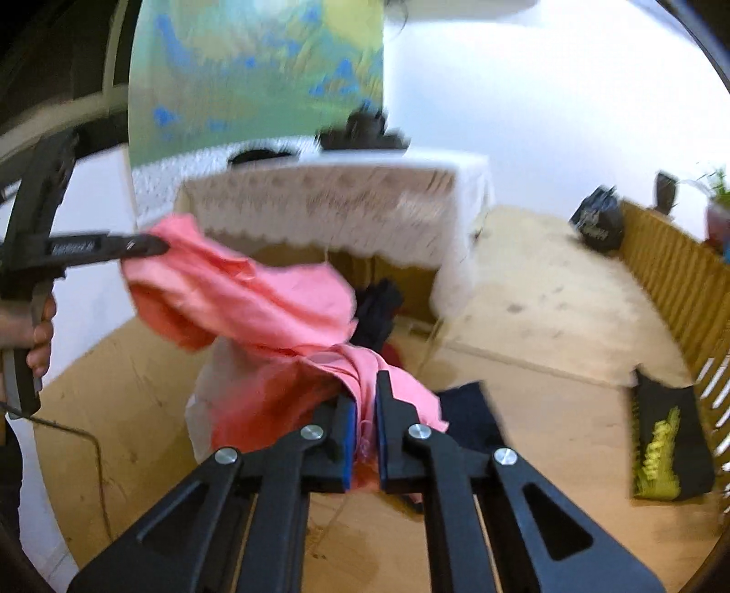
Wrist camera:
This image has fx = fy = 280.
I'm trying to figure out how much farther back the point at [419, 94] is than the black bag at [596, 224]. Any idea, in centimetres?
Answer:
46.3 cm
Say which is nearer to the lens: the point at [204, 135] or the point at [439, 223].
Answer:
The point at [439, 223]
please estimate depth for the point at [354, 200]
Report lengths in centimetres.
Answer:
40.4 cm
